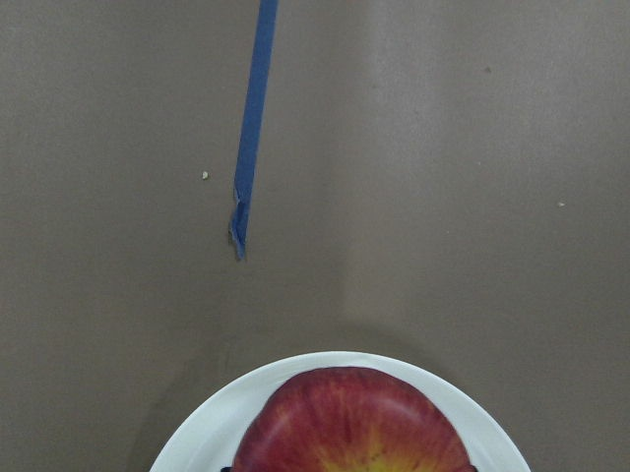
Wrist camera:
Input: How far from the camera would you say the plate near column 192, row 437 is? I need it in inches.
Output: 8.5
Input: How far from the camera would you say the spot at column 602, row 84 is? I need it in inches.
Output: 10.2
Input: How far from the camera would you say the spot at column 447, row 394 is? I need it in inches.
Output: 8.7
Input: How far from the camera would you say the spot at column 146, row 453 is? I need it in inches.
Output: 9.0
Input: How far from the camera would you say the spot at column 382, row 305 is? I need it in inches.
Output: 9.5
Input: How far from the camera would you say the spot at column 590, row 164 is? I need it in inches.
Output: 10.0
